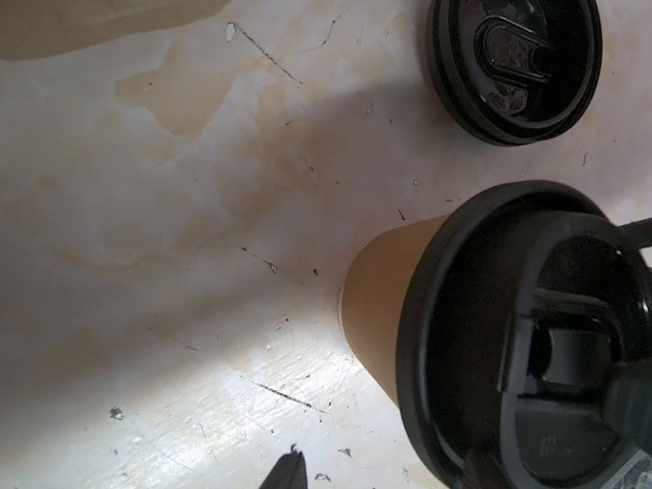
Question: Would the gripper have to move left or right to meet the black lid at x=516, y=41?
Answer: My answer: right.

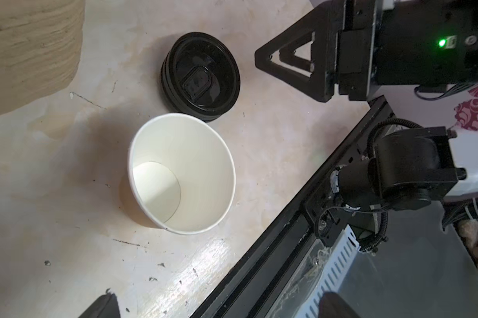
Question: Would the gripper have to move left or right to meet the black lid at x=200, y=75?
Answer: My answer: left.

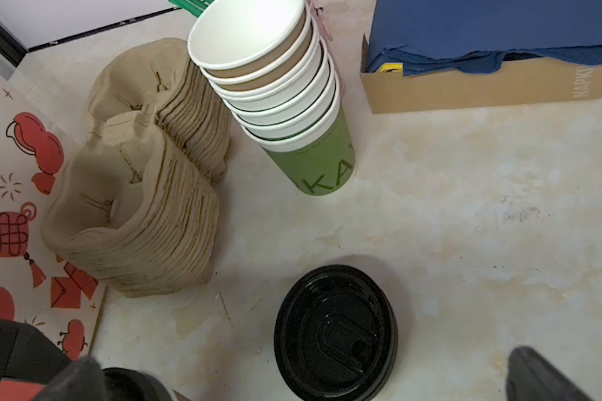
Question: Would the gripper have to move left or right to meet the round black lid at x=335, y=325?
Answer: My answer: right.

